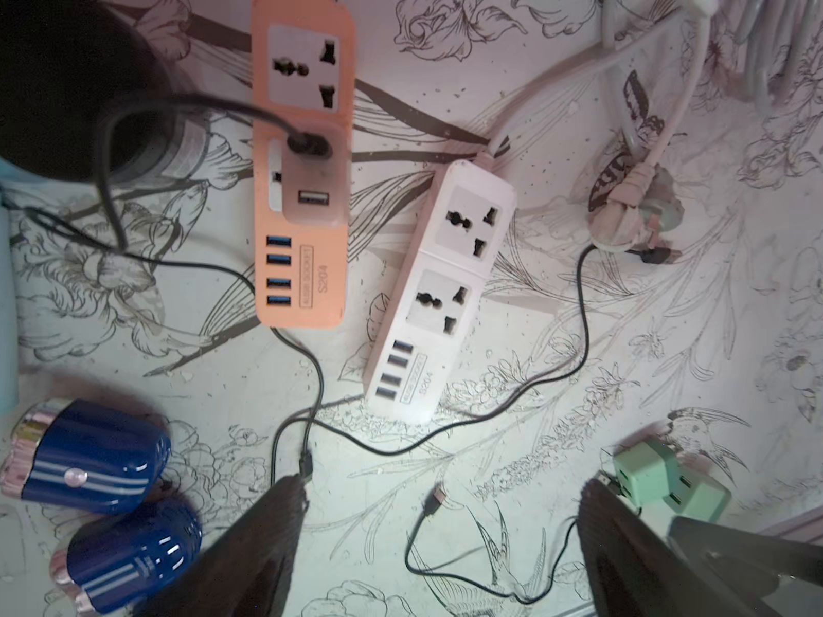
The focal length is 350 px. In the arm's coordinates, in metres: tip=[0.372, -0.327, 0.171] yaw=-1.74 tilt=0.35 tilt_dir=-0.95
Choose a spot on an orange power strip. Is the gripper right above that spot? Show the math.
Orange power strip: at (303, 31)
Where the gripper would land: (391, 342)
Gap right in the image ≈ -0.038 m
Gap up in the image ≈ 0.155 m
Image right, in the arm's axes = (cos(yaw), sin(yaw)) = (cos(-1.74), sin(-1.74)) = (-0.168, -0.986)
Image up, in the arm's axes = (-sin(yaw), cos(yaw)) = (0.986, -0.168)
Move = gap right × image right + gap up × image up = -0.038 × (-0.168, -0.986) + 0.155 × (0.986, -0.168) = (0.159, 0.011) m
New position = tip + move = (0.372, -0.327) + (0.159, 0.011) = (0.531, -0.316) m
Length of the move = √(0.159² + 0.011²) = 0.159 m
Lined up (within 0.02 m)? 0.159 ≥ 0.02, so no
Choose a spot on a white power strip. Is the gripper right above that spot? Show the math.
White power strip: at (464, 219)
Where the gripper would land: (391, 342)
Gap right in the image ≈ 0.048 m
Gap up in the image ≈ 0.070 m
Image right, in the arm's axes = (cos(yaw), sin(yaw)) = (cos(-1.74), sin(-1.74)) = (-0.168, -0.986)
Image up, in the arm's axes = (-sin(yaw), cos(yaw)) = (0.986, -0.168)
Move = gap right × image right + gap up × image up = 0.048 × (-0.168, -0.986) + 0.070 × (0.986, -0.168) = (0.061, -0.059) m
New position = tip + move = (0.372, -0.327) + (0.061, -0.059) = (0.433, -0.386) m
Length of the move = √(0.061² + (-0.059)²) = 0.085 m
Lined up (within 0.02 m)? 0.085 ≥ 0.02, so no
